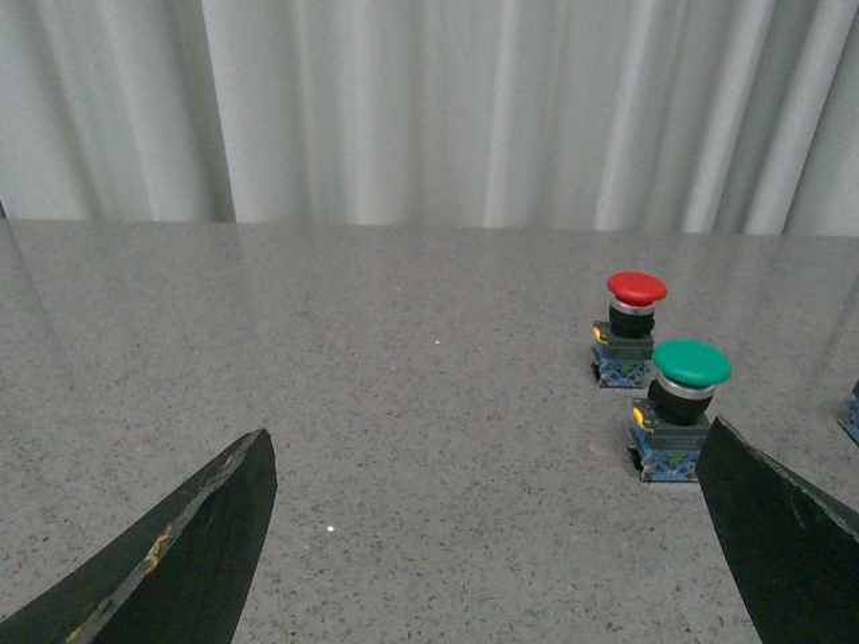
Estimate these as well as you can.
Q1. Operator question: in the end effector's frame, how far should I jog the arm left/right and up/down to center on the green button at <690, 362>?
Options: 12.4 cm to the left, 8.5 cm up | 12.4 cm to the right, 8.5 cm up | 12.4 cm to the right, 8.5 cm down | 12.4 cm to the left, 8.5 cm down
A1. 12.4 cm to the right, 8.5 cm down

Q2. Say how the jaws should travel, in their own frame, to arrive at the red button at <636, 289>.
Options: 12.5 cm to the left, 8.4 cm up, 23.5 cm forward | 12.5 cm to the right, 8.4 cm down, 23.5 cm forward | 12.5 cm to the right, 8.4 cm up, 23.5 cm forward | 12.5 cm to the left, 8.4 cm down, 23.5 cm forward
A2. 12.5 cm to the right, 8.4 cm down, 23.5 cm forward

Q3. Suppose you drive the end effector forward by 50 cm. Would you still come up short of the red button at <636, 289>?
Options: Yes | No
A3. No

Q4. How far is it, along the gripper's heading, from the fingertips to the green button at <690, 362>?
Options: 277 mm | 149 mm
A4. 149 mm

